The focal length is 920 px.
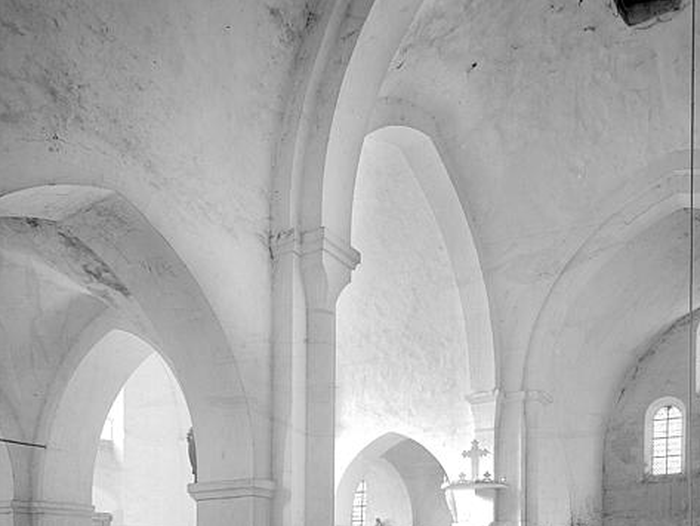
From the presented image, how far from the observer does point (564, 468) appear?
58.4ft

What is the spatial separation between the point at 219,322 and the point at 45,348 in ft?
18.1

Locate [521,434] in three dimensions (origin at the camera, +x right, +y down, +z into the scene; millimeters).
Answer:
(2611, 2610, 13854)

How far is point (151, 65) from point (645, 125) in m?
8.12

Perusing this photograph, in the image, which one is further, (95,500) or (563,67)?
(95,500)

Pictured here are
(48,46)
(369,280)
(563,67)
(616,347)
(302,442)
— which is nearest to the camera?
(48,46)

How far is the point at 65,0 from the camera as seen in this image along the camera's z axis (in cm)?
676

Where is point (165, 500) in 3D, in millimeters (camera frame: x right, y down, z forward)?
(-4365, 5586, 21532)

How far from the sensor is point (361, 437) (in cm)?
1660

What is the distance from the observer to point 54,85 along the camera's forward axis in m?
6.61

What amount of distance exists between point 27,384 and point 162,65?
6624 millimetres

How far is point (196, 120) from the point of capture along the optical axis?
7.95m

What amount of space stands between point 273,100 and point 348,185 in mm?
1105

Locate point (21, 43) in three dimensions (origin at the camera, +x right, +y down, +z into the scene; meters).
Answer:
(-2.25, -1.50, 6.42)

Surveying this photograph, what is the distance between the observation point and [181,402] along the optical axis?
73.0ft

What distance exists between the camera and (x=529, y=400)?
13986mm

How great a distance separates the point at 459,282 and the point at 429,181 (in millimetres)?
1692

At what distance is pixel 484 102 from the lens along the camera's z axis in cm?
1294

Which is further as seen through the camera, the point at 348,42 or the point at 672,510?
the point at 672,510

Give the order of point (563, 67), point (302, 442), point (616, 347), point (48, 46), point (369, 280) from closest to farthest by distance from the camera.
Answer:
point (48, 46), point (302, 442), point (563, 67), point (369, 280), point (616, 347)

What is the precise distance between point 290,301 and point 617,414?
1604cm

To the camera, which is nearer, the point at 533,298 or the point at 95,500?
the point at 533,298

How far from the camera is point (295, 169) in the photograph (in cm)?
875
